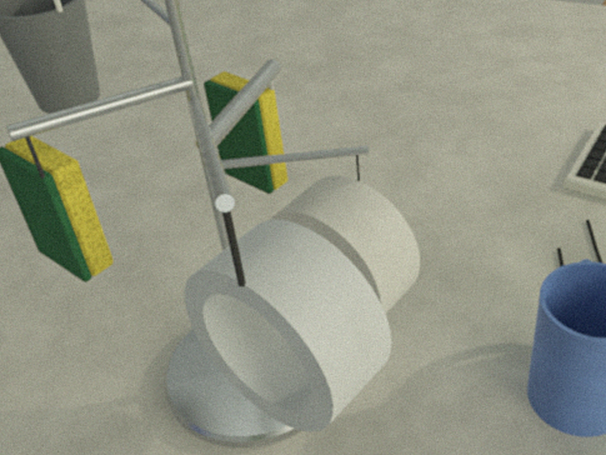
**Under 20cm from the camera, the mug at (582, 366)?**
no

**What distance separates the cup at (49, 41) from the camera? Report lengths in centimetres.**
54.4cm

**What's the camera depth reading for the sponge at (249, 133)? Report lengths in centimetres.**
60.2cm

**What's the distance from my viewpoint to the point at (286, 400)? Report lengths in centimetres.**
41.3cm

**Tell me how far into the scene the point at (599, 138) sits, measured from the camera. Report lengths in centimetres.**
84.4cm

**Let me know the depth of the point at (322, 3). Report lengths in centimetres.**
124.7cm

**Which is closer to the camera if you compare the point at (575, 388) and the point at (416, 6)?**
the point at (575, 388)

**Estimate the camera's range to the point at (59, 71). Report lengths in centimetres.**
56.2cm

